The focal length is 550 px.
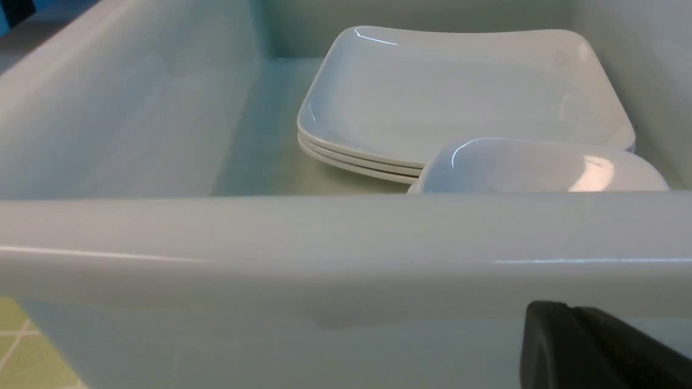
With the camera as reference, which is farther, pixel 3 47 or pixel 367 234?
pixel 3 47

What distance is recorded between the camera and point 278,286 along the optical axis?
12.9cm

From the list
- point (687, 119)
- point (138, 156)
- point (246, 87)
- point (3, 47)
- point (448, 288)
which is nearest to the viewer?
point (448, 288)

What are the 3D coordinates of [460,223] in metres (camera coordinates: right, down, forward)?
(0.029, 0.007, 0.136)

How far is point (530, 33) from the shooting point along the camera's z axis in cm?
51.0

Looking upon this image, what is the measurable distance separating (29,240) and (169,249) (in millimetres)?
35

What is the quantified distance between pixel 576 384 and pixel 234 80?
16.68 inches

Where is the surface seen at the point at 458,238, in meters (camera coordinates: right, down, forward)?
(0.027, 0.011, 0.131)

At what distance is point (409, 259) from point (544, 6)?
516 millimetres

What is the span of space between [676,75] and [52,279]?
41.6cm

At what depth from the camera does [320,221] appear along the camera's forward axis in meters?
0.14

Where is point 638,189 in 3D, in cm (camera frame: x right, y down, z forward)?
(14.8, -0.2, 27.7)

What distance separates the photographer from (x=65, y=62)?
0.761ft

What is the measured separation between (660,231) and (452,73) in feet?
1.17

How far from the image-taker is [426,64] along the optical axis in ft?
1.57

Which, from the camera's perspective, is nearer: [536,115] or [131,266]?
[131,266]

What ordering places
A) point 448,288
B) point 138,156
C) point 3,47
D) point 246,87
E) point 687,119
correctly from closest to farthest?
point 448,288
point 138,156
point 687,119
point 246,87
point 3,47

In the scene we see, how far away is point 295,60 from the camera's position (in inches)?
23.09

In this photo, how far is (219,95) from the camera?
425mm

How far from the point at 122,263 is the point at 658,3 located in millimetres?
446

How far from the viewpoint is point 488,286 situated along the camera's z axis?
0.12 meters

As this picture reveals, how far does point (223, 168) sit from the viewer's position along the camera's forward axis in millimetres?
415

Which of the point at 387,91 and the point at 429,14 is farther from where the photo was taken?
the point at 429,14
